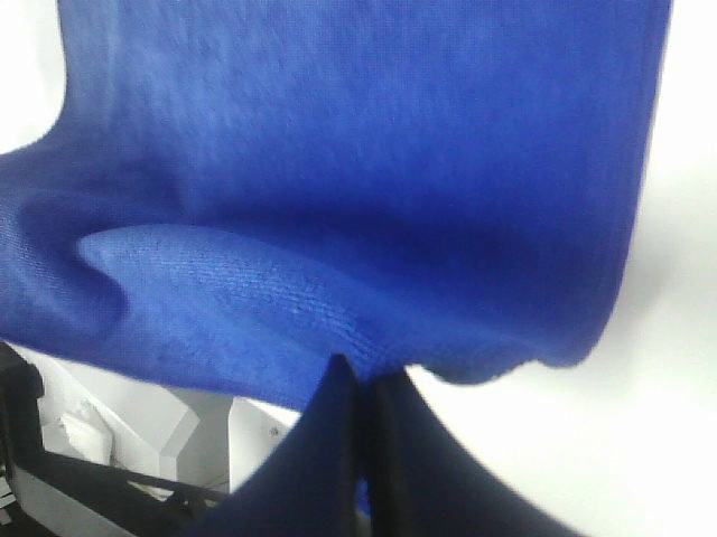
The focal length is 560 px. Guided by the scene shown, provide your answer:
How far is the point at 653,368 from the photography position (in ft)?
0.553

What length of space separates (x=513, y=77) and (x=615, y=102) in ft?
0.096

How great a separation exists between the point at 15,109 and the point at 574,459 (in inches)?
15.76

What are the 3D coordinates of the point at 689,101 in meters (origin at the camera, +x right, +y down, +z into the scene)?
(0.084, -0.038, 0.143)

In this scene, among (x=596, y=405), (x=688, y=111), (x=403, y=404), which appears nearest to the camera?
(x=403, y=404)

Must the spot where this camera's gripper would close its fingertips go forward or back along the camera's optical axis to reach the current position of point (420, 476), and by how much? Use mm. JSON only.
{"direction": "back", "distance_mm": 47}

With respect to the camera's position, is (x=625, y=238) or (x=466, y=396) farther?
(x=466, y=396)

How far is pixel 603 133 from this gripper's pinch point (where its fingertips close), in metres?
0.100

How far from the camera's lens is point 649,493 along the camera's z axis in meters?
0.180

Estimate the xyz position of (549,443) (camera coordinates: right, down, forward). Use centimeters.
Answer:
(6.7, 6.8, 19.8)

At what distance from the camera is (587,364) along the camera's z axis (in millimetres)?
181

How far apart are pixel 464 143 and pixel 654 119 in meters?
0.054

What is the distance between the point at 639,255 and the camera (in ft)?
0.530

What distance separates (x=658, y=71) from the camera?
0.146 m

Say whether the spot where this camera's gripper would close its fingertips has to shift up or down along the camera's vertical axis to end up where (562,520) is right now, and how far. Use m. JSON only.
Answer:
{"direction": "down", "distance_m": 0.066}

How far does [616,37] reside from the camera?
0.148m

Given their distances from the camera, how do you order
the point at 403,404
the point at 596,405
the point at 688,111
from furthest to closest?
the point at 596,405 > the point at 688,111 > the point at 403,404

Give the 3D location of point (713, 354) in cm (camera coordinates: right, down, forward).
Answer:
(9.8, 2.9, 15.7)

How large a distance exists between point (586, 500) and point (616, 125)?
127 mm

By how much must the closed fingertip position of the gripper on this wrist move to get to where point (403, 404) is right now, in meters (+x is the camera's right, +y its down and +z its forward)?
(0.007, -0.006, -0.027)

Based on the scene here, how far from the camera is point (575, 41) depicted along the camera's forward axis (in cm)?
15.3

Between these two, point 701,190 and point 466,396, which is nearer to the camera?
point 701,190

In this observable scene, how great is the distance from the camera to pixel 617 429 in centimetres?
18.1

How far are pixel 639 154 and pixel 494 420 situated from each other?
0.356ft

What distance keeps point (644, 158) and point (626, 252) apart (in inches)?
1.08

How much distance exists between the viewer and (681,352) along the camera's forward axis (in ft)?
0.532

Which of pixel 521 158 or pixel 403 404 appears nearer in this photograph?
pixel 403 404
